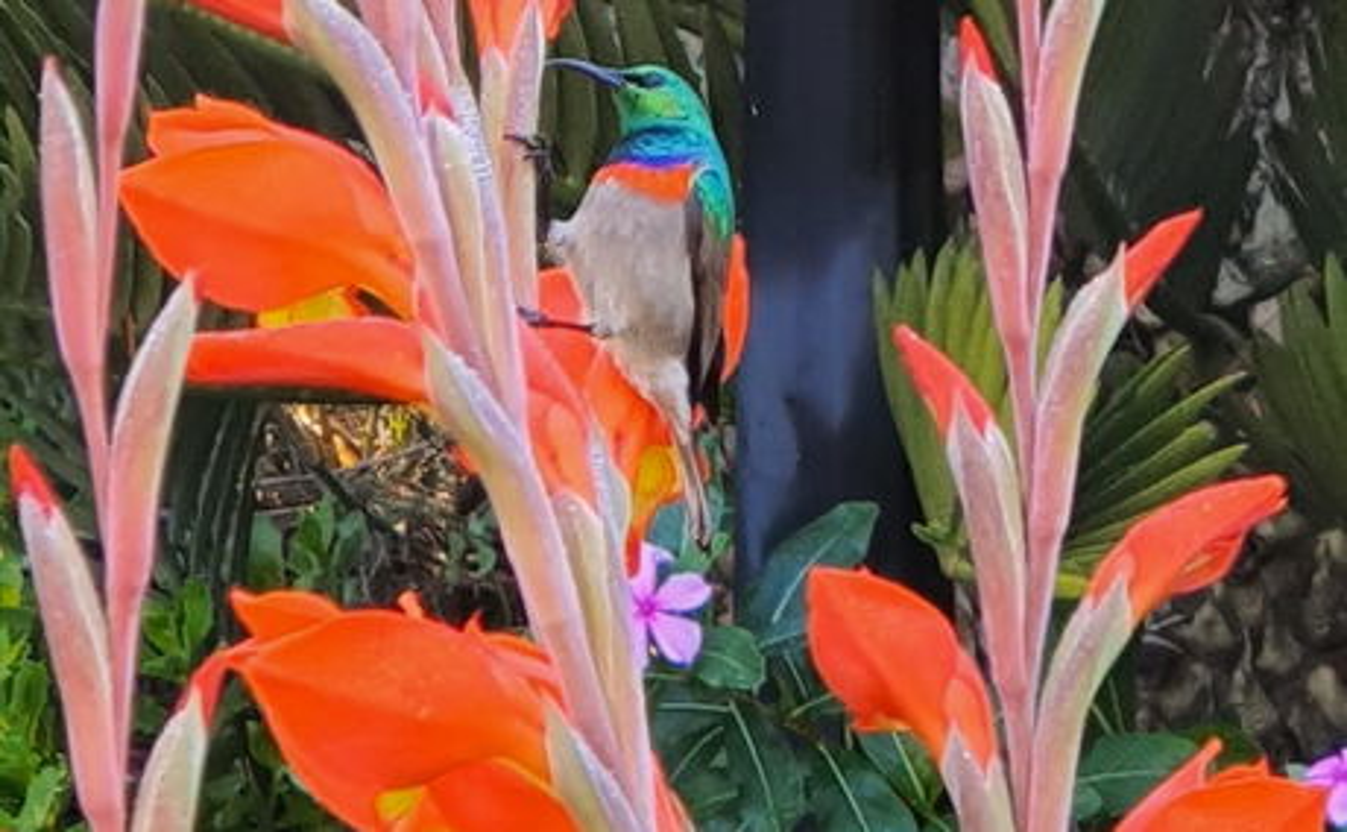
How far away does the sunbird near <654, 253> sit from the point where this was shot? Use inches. Approx. 30.7 inches.
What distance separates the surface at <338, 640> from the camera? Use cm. Approx. 45.6 centimetres.
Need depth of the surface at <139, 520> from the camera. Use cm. Approx. 43.0 centimetres.
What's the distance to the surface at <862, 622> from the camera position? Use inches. Approx. 19.2 inches.
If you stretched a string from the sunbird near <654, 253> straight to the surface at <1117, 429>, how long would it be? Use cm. Approx. 28.4 centimetres.
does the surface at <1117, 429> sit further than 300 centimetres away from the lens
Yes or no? No.
